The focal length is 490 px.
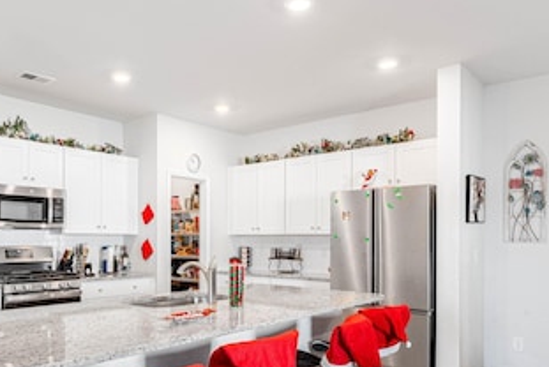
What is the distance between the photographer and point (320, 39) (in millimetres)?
3672

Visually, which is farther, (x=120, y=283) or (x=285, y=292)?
(x=120, y=283)

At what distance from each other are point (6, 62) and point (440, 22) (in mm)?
3192

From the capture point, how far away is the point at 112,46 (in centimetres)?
363

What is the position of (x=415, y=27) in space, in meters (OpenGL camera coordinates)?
(0.89, 1.00, -3.59)

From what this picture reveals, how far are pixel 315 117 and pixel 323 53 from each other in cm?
202

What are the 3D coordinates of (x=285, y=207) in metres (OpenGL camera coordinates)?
(0.09, -0.31, -5.90)

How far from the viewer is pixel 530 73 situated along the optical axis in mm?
4672

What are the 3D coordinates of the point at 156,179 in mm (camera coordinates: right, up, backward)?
(-1348, 39, -5413)

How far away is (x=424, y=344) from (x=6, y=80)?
429 centimetres

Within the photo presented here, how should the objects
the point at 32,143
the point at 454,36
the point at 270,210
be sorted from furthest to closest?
the point at 270,210, the point at 32,143, the point at 454,36

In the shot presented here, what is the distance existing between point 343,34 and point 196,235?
3139mm

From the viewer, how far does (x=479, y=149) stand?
4879 mm

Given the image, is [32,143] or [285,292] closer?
[285,292]

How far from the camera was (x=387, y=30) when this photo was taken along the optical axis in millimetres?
3610

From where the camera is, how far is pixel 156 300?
2742 mm

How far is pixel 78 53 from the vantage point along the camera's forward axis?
3.71 metres

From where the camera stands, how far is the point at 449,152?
14.5 feet

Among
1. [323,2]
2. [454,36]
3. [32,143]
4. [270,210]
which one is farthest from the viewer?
[270,210]

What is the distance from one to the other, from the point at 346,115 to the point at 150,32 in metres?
2.97

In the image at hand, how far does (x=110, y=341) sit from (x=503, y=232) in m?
4.07

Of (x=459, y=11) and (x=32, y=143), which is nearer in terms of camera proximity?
(x=459, y=11)

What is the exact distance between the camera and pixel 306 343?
3.23m
